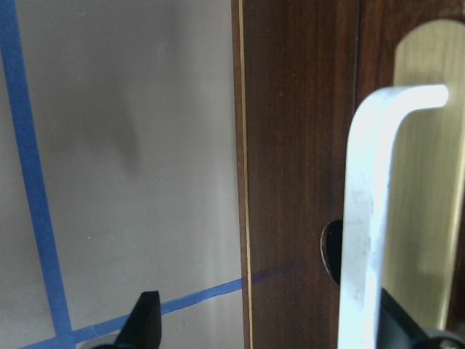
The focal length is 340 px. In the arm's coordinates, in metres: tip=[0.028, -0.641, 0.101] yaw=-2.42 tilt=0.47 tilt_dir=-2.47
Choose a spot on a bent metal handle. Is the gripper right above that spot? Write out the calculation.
Bent metal handle: pixel (378, 118)
Spot straight below the gripper: (189, 237)
Error right in the image ≈ 0.019 m
Error up in the image ≈ 0.082 m
Image right, in the arm's axes = (cos(yaw), sin(yaw)) = (cos(-2.42), sin(-2.42)) = (-0.751, -0.661)
Image up, in the arm's axes = (-sin(yaw), cos(yaw)) = (0.661, -0.751)
Move = error right × image right + error up × image up = 0.019 × (-0.751, -0.661) + 0.082 × (0.661, -0.751) = (0.040, -0.074) m
Target = tip + move = (0.028, -0.641) + (0.040, -0.074) = (0.068, -0.715) m
Length of the move = √(0.040² + (-0.074)²) = 0.084 m
Lined up (within 0.02 m)? 0.084 ≥ 0.02, so no
